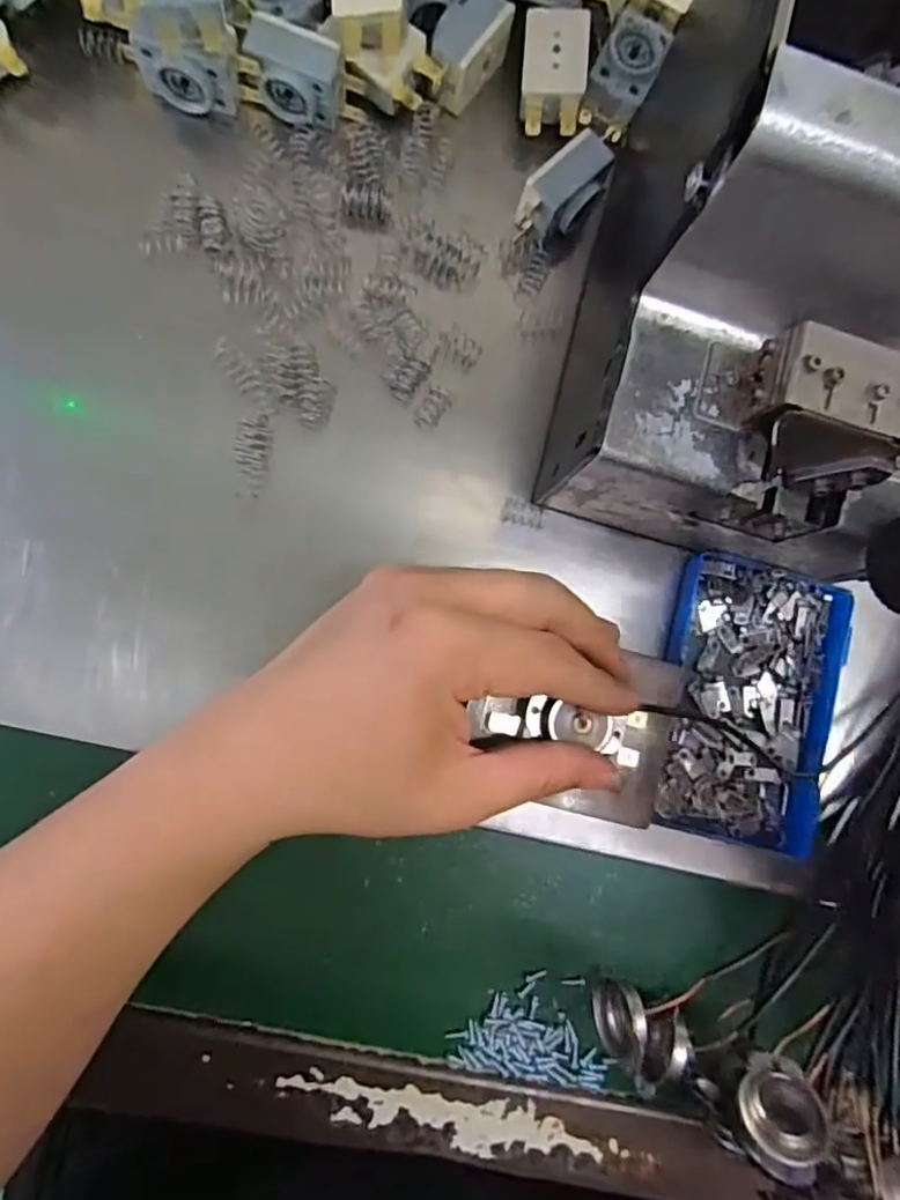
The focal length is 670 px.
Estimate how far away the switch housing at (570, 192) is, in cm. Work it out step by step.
Edges: (595, 133), (519, 229)
Real size ≈ 5.2 cm
Apparent size = sqrt((595 - 519)^2 + (229 - 133)^2) = 122 px
Depth = focal length * real size / apparent size = 670 * 5.2 / 122 = 28.6 cm
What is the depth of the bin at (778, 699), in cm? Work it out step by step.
Edges: (765, 564), (716, 838)
Real size ≈ 11.8 cm
Apparent size = sqrt((765 - 716)^2 + (838 - 564)^2) = 278 px
Depth = focal length * real size / apparent size = 670 * 11.8 / 278 = 28.4 cm
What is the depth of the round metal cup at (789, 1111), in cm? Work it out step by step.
Edges: (768, 1053), (796, 1186)
Real size ≈ 4.5 cm
Apparent size = sqrt((796 - 768)^2 + (1186 - 1053)^2) = 136 px
Depth = focal length * real size / apparent size = 670 * 4.5 / 136 = 22.2 cm
